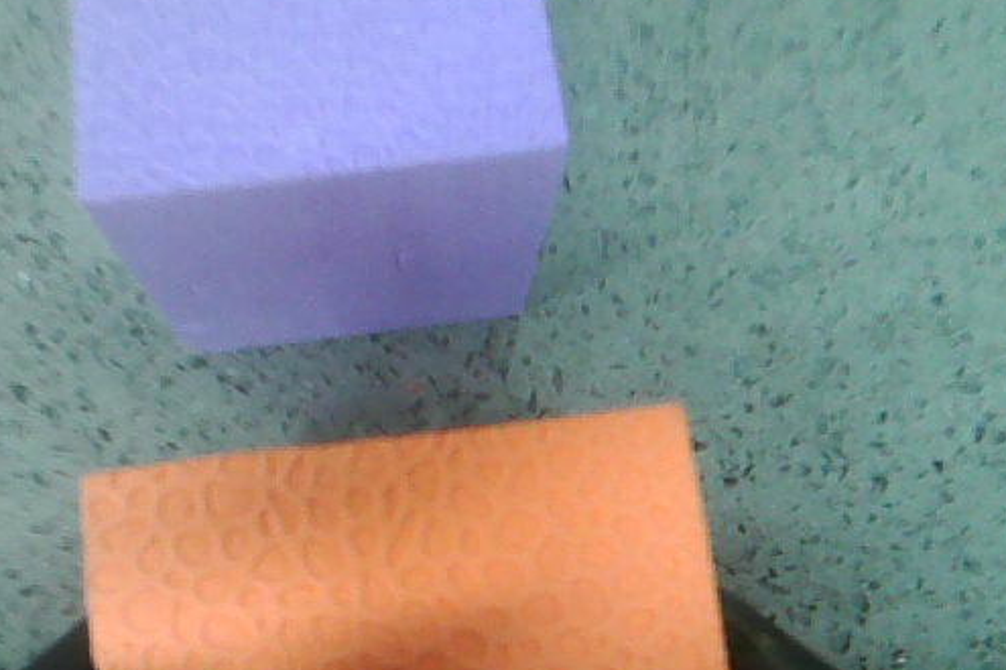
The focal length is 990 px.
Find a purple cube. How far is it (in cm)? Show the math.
Pixel: (322, 159)
Opposite edges: (78, 168), (561, 168)
Apparent span = 561 - 78 = 483 px
Physical span ≈ 6.0 cm
Depth = focal length * physical span / apparent span = 990 * 6.0 / 483 = 12.3 cm
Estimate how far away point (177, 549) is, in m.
0.096
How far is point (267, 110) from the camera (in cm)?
12.4
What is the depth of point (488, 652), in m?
0.094
